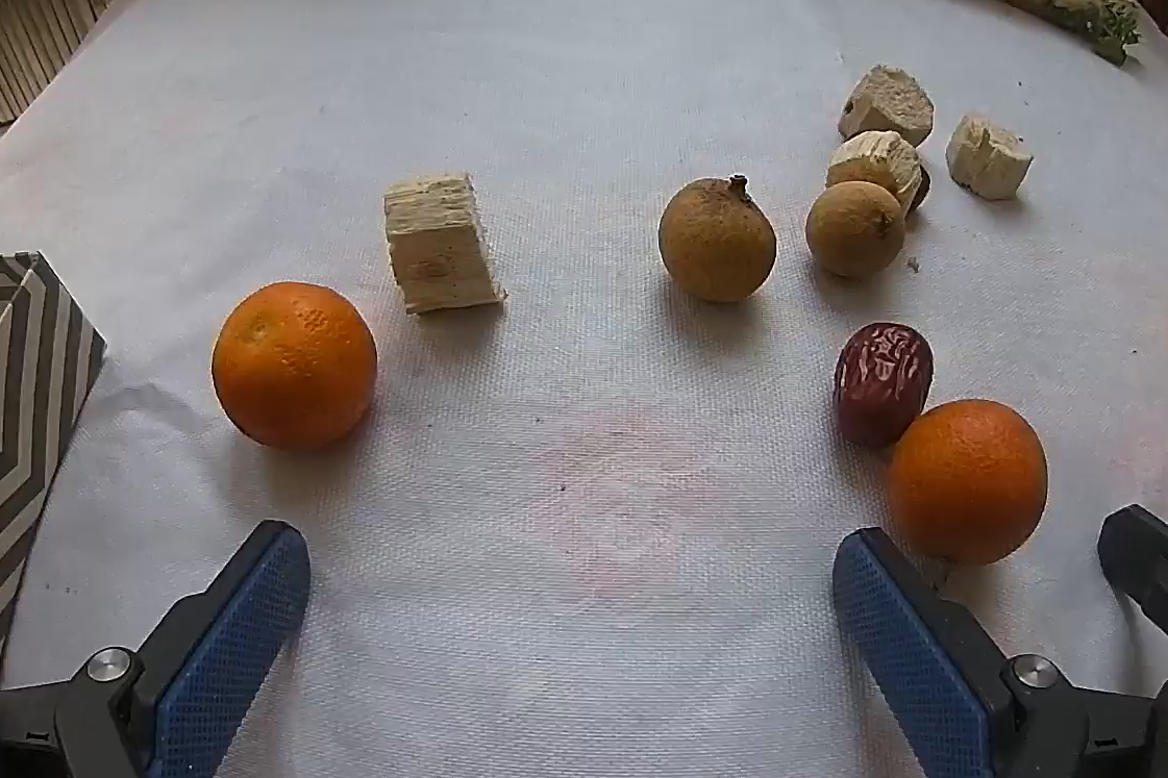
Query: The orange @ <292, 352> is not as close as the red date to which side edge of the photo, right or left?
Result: Right
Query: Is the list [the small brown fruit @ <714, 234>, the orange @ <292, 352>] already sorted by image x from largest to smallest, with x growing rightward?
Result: Yes
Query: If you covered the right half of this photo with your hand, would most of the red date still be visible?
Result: No
